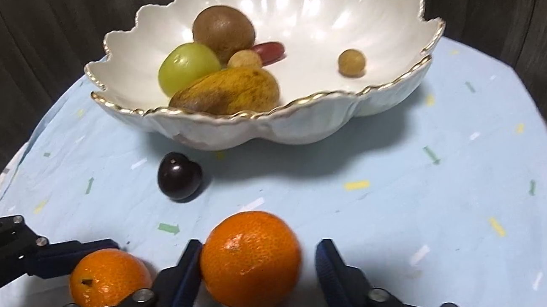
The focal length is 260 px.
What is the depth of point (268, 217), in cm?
10.8
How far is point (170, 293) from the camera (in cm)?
8.0
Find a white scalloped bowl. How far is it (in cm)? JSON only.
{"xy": [322, 13], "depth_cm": 23.8}
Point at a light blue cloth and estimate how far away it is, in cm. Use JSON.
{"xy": [442, 193], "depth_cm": 12.7}
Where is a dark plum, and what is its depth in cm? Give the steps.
Position in the image: (179, 176)
Edges: (159, 165), (198, 189)
Size in pixels = √((198 − 159)² + (189 − 165)²) = 46 px
Actual size ≈ 2.7 cm
Distance = focal length × actual size / size in pixels = 260 × 2.7 / 46 = 15.3 cm
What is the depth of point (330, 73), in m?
0.197
